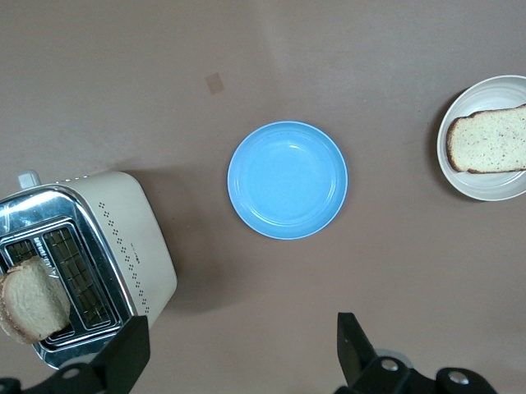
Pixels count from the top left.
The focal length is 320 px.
Q1. Swinging the camera left or right: which one points it more at the toaster?
A1. left

Q2. Which side of the toaster would you tap to send it toward the middle of the picture, right or left?
A2. left

